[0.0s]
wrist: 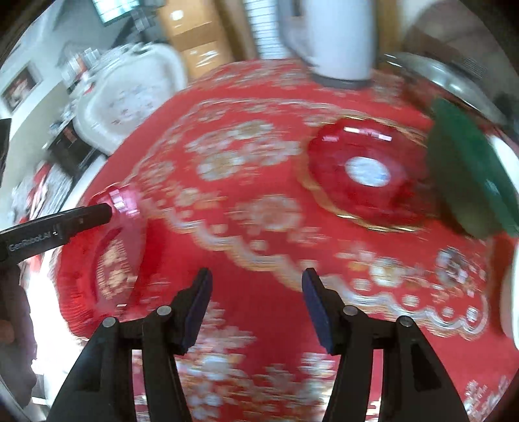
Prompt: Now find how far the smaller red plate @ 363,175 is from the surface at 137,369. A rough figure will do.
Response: About 33 cm, straight-line.

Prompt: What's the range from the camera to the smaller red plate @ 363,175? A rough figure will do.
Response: It's about 20 cm away.

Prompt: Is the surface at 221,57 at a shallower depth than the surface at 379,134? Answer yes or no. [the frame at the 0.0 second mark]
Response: No

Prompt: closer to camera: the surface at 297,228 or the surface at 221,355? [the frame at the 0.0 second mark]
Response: That's the surface at 221,355.

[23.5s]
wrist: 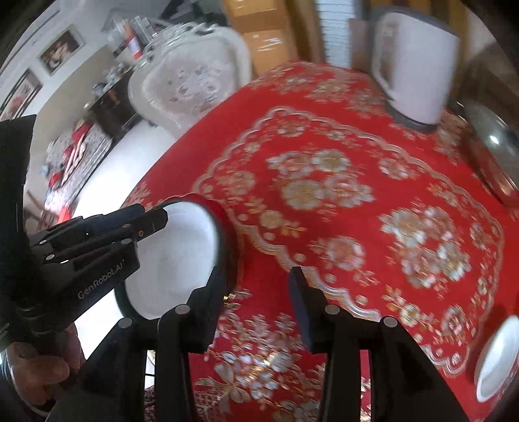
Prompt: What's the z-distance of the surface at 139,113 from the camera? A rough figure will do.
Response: Approximately 60 cm.

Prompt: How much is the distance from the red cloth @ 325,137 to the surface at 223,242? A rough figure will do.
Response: Roughly 26 cm.

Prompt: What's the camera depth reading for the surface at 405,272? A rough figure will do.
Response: 20 cm from the camera.

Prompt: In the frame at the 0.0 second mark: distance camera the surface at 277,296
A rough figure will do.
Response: That's 16 cm.

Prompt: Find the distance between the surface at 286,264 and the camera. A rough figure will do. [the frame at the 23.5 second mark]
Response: Close to 25 cm.

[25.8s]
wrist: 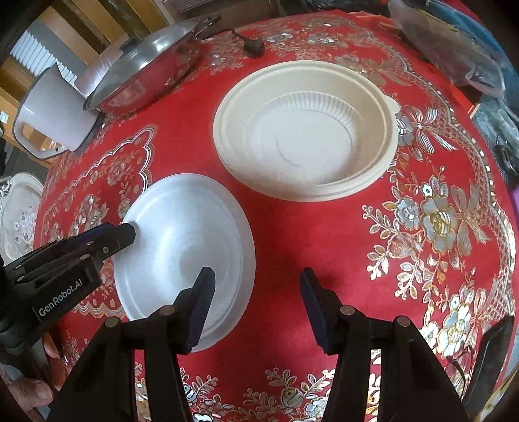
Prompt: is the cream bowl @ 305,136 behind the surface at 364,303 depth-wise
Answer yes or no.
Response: Yes

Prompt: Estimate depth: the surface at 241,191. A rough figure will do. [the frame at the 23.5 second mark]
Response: 32 cm.

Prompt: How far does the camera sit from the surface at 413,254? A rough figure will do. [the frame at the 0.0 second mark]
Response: 14 cm or so.

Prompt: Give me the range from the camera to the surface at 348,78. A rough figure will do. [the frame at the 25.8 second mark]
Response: The camera is 13 cm from the surface at 348,78.

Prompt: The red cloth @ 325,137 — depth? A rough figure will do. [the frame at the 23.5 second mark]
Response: Roughly 32 cm.

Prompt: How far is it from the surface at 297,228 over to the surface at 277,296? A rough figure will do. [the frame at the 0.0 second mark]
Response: roughly 7 cm

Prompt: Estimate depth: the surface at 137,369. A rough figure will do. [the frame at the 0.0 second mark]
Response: I'd say 14 cm.

